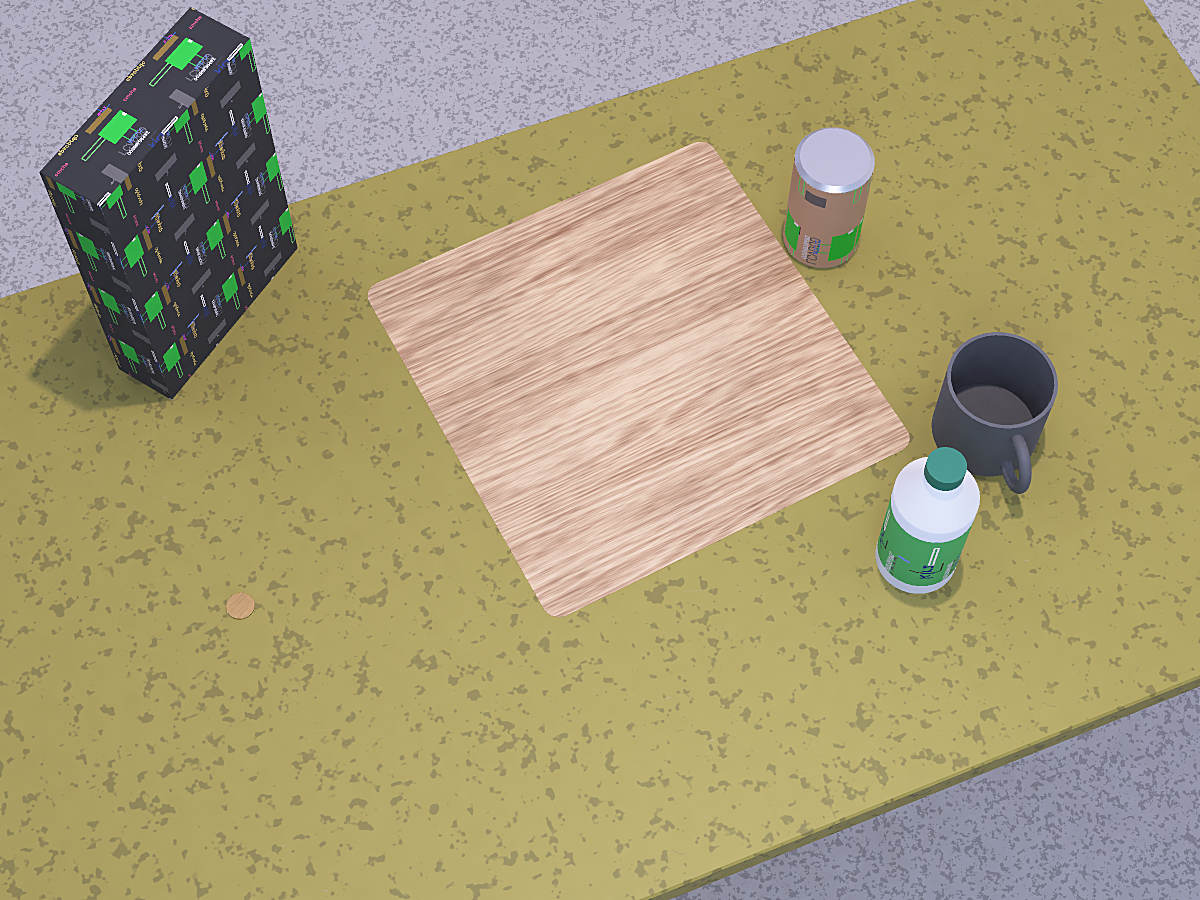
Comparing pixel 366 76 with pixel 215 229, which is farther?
pixel 366 76

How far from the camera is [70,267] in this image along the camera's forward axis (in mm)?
2663

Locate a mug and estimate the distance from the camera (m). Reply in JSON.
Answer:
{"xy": [996, 395], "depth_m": 1.736}

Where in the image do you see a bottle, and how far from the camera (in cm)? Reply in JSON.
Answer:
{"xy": [927, 522], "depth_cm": 155.3}

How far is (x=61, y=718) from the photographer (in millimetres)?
1605

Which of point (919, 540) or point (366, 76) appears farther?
point (366, 76)

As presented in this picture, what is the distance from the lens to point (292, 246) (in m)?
1.793

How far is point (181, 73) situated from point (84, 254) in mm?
159

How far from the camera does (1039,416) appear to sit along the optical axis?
163.6cm

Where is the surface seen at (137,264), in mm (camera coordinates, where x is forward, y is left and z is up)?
(1569, 350, 140)

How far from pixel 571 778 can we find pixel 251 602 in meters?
0.294

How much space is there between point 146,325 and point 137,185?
0.153m

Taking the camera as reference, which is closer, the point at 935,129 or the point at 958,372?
the point at 958,372

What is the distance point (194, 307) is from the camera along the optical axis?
1.687 meters

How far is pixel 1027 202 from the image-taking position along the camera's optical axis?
72.09 inches

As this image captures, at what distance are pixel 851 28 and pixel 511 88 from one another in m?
0.952

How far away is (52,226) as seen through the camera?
2692 mm

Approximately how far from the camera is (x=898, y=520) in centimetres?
157.5

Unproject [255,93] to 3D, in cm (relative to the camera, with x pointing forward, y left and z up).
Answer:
(159.9, 26.6, 27.5)
